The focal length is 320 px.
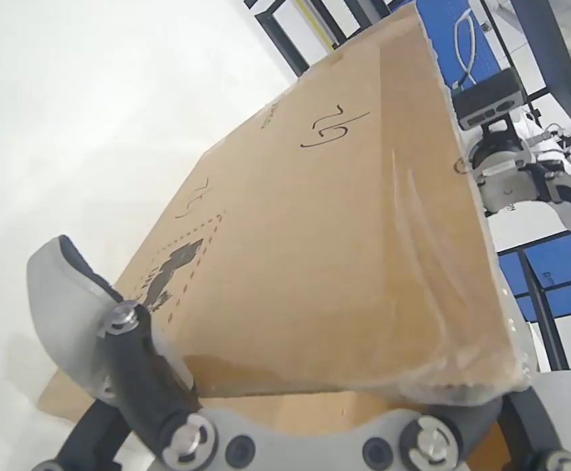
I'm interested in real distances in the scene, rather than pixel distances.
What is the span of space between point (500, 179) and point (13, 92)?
470mm

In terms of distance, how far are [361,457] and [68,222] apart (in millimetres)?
289

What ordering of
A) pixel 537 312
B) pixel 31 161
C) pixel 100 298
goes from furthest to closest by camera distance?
pixel 537 312, pixel 31 161, pixel 100 298

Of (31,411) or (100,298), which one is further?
(31,411)

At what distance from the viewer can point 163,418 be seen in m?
0.069

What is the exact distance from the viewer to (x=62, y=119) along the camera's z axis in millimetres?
291

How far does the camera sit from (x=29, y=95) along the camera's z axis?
276mm

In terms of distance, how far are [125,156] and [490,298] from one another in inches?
13.43

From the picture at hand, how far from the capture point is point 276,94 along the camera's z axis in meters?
0.593

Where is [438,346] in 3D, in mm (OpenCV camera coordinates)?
(33, 24, 67)

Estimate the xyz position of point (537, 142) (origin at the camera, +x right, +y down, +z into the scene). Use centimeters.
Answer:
(31.3, -11.5, 36.6)

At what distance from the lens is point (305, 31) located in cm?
245.0

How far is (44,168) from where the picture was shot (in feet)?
0.881

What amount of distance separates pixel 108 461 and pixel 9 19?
0.381m

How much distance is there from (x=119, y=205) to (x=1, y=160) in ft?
0.298

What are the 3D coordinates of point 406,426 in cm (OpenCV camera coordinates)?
(2.3, 3.6, 5.9)

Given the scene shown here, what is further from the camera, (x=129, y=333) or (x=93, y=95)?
(x=93, y=95)

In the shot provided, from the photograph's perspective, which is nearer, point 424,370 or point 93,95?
point 424,370

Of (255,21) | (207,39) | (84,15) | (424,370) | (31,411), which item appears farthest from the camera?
(255,21)

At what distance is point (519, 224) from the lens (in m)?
3.225

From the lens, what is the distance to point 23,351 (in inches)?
8.74

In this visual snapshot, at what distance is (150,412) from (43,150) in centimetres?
28.7

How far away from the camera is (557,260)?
3.243 metres
